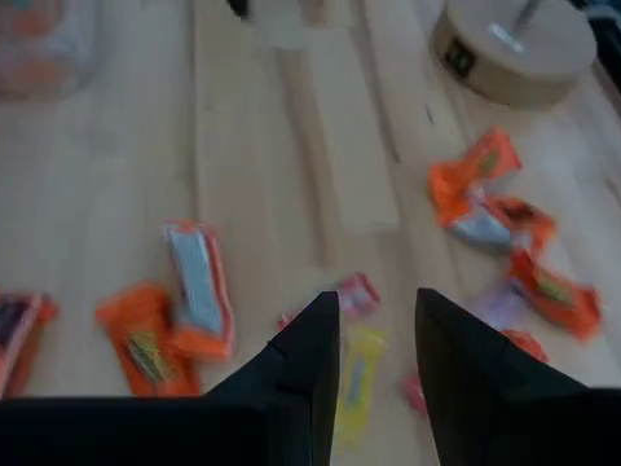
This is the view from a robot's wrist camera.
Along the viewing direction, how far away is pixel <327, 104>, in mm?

Approx. 330 mm.

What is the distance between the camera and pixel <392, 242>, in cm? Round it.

Approx. 28 cm.

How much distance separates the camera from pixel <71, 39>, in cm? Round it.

Approx. 33 cm.

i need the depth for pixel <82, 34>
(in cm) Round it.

Approx. 33 cm.

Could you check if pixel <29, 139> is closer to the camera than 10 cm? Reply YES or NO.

NO.

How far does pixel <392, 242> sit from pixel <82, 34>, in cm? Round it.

Approx. 29 cm.

